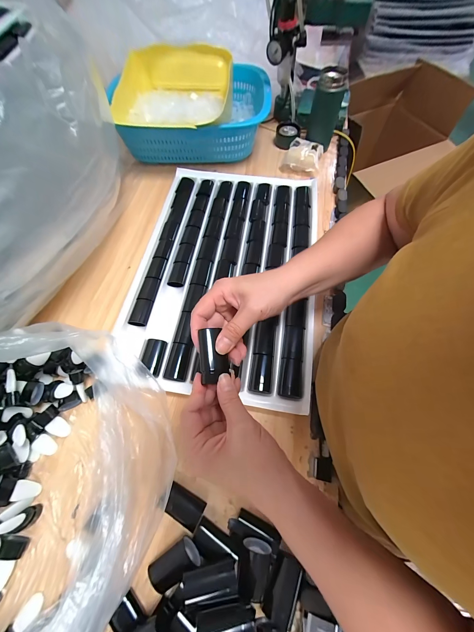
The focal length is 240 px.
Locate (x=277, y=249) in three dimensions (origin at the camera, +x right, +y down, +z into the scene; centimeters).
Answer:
(8.3, -13.6, 50.0)

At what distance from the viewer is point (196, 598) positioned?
26.7 cm

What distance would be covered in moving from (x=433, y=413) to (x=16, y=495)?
1.541 ft

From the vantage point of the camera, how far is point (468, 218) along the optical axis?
0.174m

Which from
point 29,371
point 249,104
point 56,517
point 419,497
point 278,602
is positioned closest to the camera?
point 419,497

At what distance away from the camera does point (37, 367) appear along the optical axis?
1.217 ft

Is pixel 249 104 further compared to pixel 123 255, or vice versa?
pixel 249 104

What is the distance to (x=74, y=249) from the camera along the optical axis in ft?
1.354

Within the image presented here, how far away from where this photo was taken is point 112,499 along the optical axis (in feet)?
0.977

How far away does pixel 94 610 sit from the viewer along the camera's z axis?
9.69 inches

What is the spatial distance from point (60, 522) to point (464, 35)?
2.157 meters

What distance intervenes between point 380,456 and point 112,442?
0.320 meters

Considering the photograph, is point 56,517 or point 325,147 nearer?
point 56,517

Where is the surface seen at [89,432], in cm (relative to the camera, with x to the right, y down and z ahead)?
(-21.8, 17.3, 36.1)

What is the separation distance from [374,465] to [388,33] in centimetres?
181.1

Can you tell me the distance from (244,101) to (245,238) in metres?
0.468

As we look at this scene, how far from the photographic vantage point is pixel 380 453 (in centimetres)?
17.1

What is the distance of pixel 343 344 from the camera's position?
23.3cm

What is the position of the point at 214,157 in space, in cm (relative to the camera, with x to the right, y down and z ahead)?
(-5.6, -39.2, 60.5)

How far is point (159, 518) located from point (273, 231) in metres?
0.506

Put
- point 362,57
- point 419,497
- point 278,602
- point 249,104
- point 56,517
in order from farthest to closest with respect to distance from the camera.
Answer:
point 362,57 > point 249,104 > point 56,517 > point 278,602 > point 419,497

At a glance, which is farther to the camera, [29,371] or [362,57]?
[362,57]

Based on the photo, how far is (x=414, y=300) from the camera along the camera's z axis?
0.181 metres
